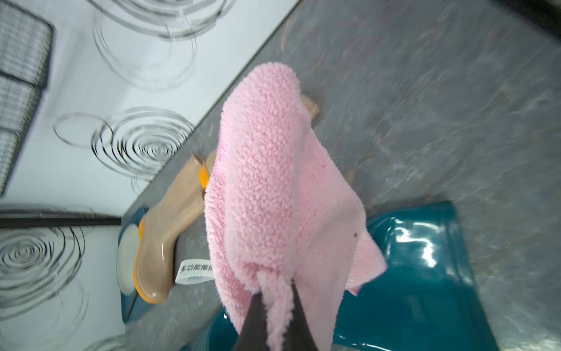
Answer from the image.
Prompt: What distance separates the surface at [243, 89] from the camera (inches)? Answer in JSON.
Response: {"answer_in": 3.4}

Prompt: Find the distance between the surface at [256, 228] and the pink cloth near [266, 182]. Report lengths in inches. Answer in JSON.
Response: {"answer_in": 0.7}

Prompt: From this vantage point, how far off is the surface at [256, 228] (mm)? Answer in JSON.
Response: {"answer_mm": 78}

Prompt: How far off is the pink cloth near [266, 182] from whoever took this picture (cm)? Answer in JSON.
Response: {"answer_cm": 8.1}

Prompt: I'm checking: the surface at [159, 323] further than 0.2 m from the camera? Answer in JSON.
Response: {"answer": true}

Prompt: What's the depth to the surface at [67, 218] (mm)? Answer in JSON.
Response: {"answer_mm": 732}

